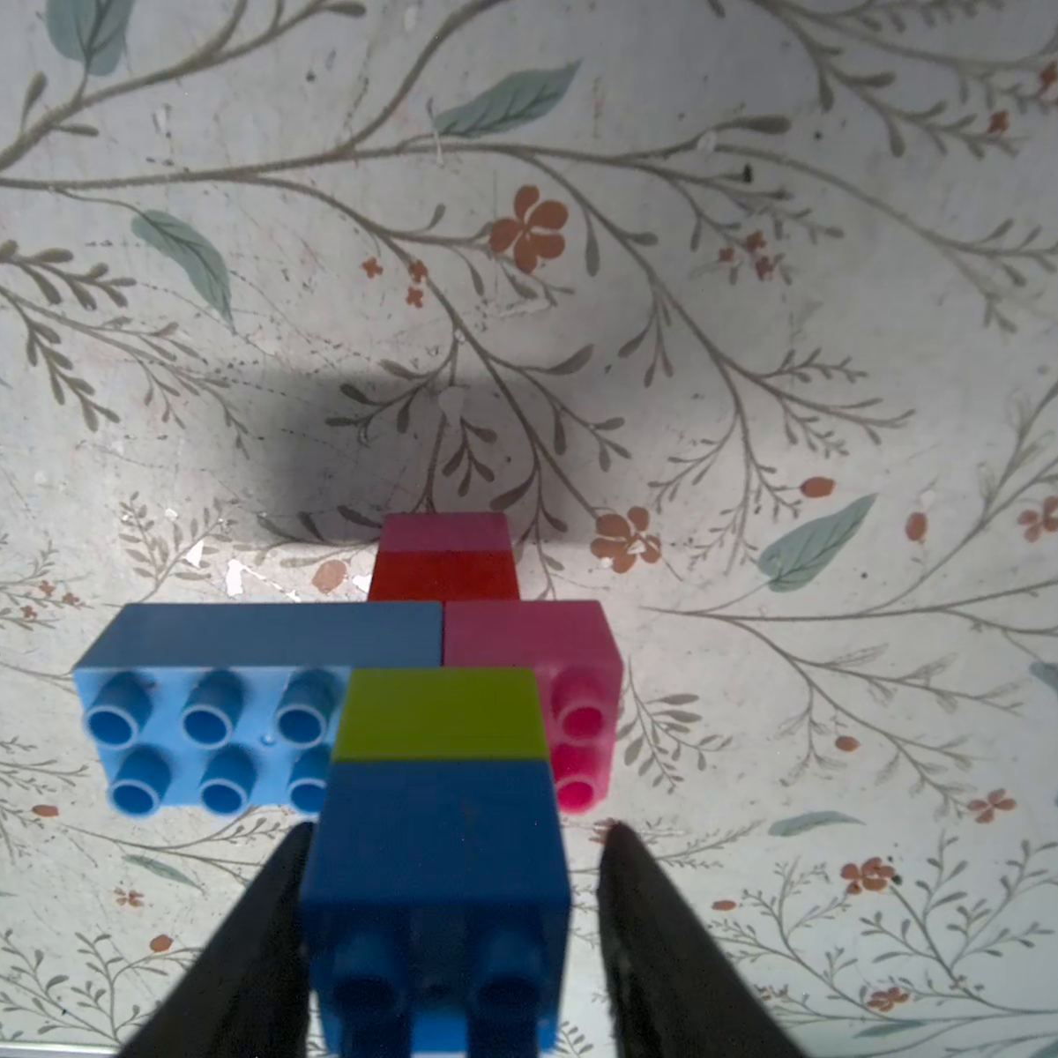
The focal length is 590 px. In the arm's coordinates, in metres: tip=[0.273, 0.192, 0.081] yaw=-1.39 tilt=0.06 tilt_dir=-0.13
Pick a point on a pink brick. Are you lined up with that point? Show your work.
Pink brick: at (577, 685)
Spot straight below the gripper: (472, 855)
Error right in the picture ≈ 0.019 m
Error up in the picture ≈ 0.019 m
Picture right, in the arm's axes = (cos(yaw), sin(yaw)) = (cos(-1.39), sin(-1.39)) = (0.180, -0.984)
Picture up, in the arm's axes = (-sin(yaw), cos(yaw)) = (0.984, 0.180)
Move = error right * picture right + error up * picture up = 0.019 * (0.180, -0.984) + 0.019 * (0.984, 0.180) = (0.022, -0.015) m
Goal = tip + move = (0.273, 0.192) + (0.022, -0.015) = (0.295, 0.177) m
Length of the move = sqrt(0.022^2 + (-0.015)^2) = 0.027 m
Lined up (within 0.02 m)? 0.027 >= 0.02, so no
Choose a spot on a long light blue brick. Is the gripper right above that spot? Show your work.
Long light blue brick: at (214, 704)
Spot straight below the gripper: (472, 855)
Error right in the picture ≈ -0.044 m
Error up in the picture ≈ 0.017 m
Picture right, in the arm's axes = (cos(yaw), sin(yaw)) = (cos(-1.39), sin(-1.39)) = (0.180, -0.984)
Picture up, in the arm's axes = (-sin(yaw), cos(yaw)) = (0.984, 0.180)
Move = error right * picture right + error up * picture up = -0.044 * (0.180, -0.984) + 0.017 * (0.984, 0.180) = (0.009, 0.046) m
Goal = tip + move = (0.273, 0.192) + (0.009, 0.046) = (0.282, 0.238) m
Length of the move = sqrt(0.009^2 + 0.046^2) = 0.047 m
Lined up (within 0.02 m)? 0.047 >= 0.02, so no
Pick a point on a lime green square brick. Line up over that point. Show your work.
Lime green square brick: at (441, 715)
Spot straight below the gripper: (472, 855)
Error right in the picture ≈ -0.005 m
Error up in the picture ≈ 0.022 m
Picture right, in the arm's axes = (cos(yaw), sin(yaw)) = (cos(-1.39), sin(-1.39)) = (0.180, -0.984)
Picture up, in the arm's axes = (-sin(yaw), cos(yaw)) = (0.984, 0.180)
Move = error right * picture right + error up * picture up = -0.005 * (0.180, -0.984) + 0.022 * (0.984, 0.180) = (0.021, 0.009) m
Goal = tip + move = (0.273, 0.192) + (0.021, 0.009) = (0.294, 0.201) m
Length of the move = sqrt(0.021^2 + 0.009^2) = 0.023 m
Lined up before the move (within 0.02 m)? 0.023 >= 0.02, so no
